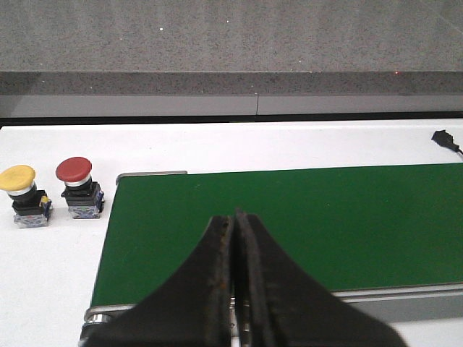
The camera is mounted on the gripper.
The green conveyor belt appears at a camera distance of 35.7 cm.
To fit around the red button, the fingers should spread 3.7 cm.
The red button appears at a camera distance of 40.5 cm.
